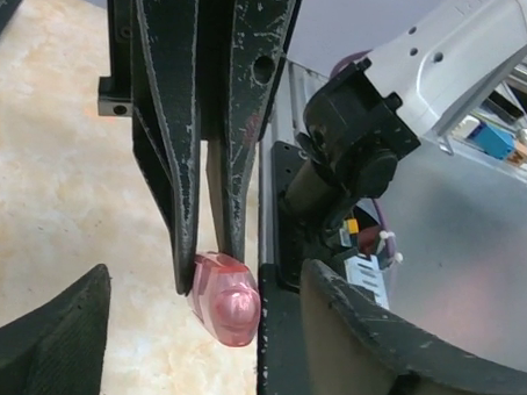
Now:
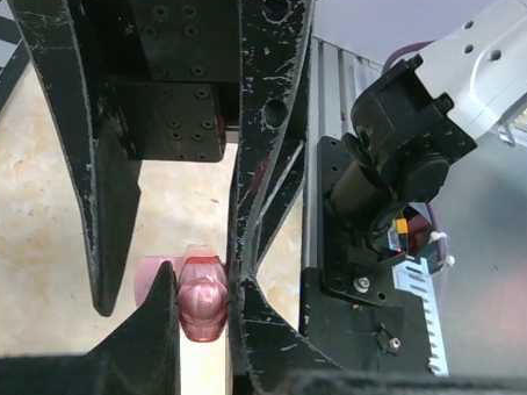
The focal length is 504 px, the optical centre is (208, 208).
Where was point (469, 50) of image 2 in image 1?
[414, 53]
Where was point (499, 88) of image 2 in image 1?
[441, 89]
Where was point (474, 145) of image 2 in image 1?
[418, 143]
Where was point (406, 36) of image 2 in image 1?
[352, 51]
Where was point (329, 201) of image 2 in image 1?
[283, 200]
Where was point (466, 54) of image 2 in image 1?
[411, 56]
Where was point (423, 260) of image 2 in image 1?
[373, 258]
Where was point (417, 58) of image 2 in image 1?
[366, 61]
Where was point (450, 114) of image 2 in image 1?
[399, 112]
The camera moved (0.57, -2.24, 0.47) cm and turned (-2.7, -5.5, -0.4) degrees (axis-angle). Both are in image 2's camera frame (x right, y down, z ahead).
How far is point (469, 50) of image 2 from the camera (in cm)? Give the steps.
Match in image 1: (414, 53)
Lens distortion: small
Without the rotation = (414, 53) rotated by (2.7, 5.5, 0.4) degrees = (478, 20)
Shift in y = 20 - 50 = -30 px
Pixels from centre = 20 - 208 = -188 px
Depth = (focal length * move down - pixels from centre * move ahead) / shift = (504 * (-2.24) - (-188) * 0.47) / (-30) = (-1128.96 - (-88.36)) / (-30) = -1040.6 / (-30) = 34.7 cm
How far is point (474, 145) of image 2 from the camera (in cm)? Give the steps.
Match in image 1: (418, 143)
Lens distortion: small
Without the rotation = (418, 143) rotated by (2.7, 5.5, 0.4) degrees = (480, 117)
Shift in y = 117 - 145 = -28 px
Pixels from centre = 117 - 208 = -91 px
Depth = (focal length * move down - pixels from centre * move ahead) / shift = (504 * (-2.24) - (-91) * 0.47) / (-28) = (-1128.96 - (-42.77)) / (-28) = -1086.19 / (-28) = 38.8 cm
